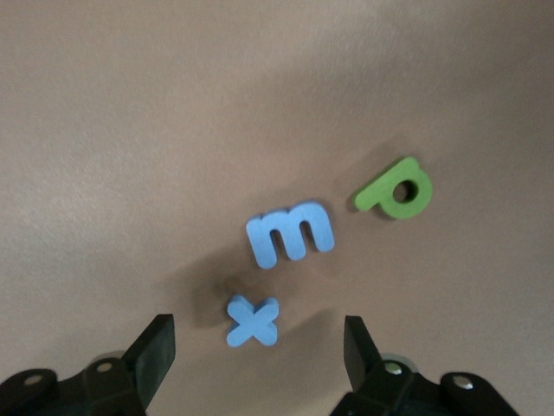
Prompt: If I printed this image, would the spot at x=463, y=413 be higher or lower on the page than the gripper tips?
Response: lower

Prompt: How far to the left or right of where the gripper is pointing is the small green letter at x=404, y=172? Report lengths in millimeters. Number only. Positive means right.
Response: 65

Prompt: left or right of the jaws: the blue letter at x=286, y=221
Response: right

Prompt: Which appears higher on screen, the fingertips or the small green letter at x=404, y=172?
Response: the small green letter at x=404, y=172

